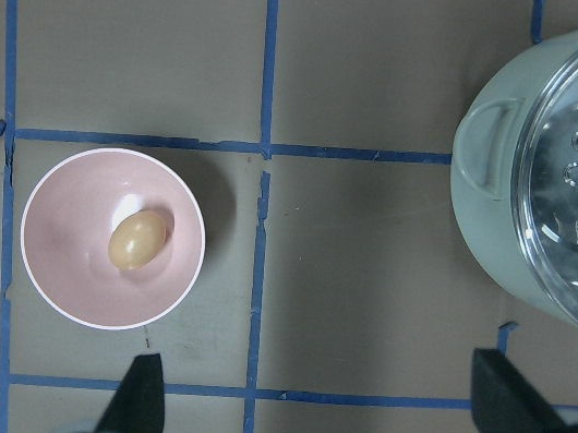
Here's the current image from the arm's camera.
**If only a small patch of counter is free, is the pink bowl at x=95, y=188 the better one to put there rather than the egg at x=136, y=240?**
no

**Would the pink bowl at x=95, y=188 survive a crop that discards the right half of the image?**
yes

